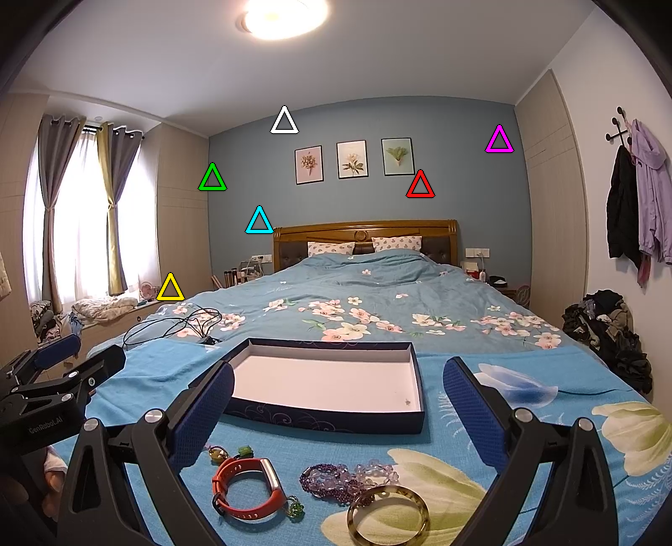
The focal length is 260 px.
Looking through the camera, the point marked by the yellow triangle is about 7 feet away.
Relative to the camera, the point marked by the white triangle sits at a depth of 8 feet.
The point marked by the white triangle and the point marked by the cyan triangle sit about 4 feet from each other.
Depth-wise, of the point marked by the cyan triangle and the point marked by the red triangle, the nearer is the point marked by the red triangle.
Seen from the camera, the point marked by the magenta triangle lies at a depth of 6 feet.
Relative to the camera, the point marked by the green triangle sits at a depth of 9 feet.
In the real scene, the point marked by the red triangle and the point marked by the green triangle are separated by 8 feet, point to point.
